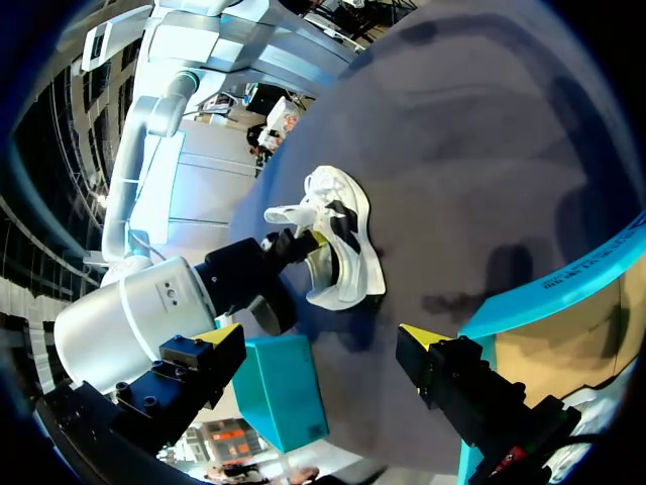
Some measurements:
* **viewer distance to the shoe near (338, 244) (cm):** 32
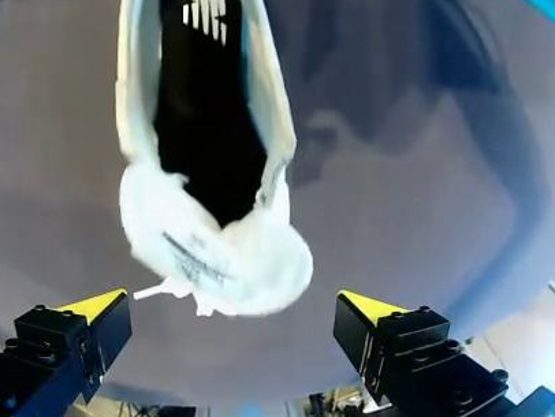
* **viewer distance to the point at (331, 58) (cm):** 21
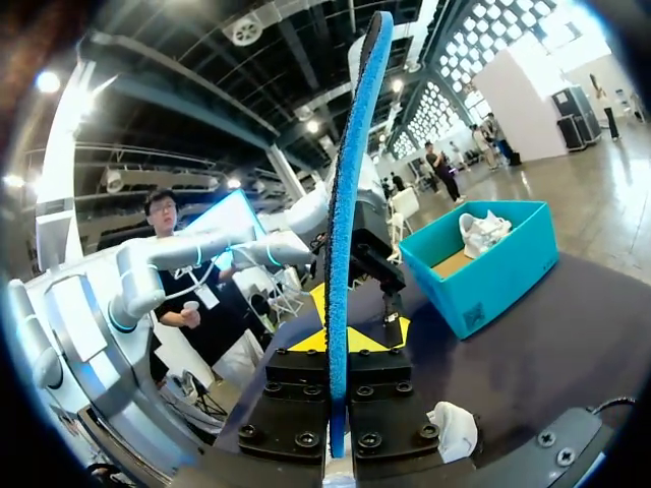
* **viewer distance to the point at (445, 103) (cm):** 540
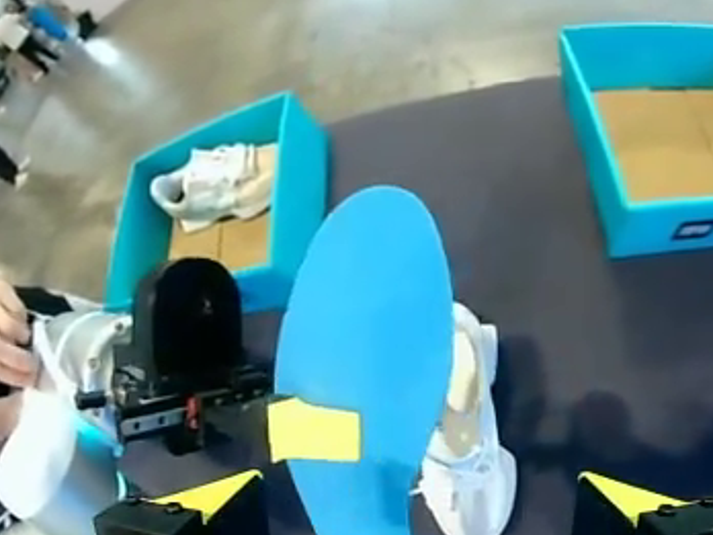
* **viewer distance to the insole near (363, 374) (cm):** 18
